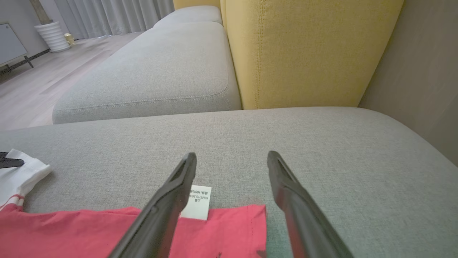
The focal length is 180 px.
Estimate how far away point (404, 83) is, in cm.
35.2
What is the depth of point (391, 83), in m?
0.376
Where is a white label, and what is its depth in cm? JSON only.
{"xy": [196, 202], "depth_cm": 17.4}
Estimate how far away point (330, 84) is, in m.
0.405
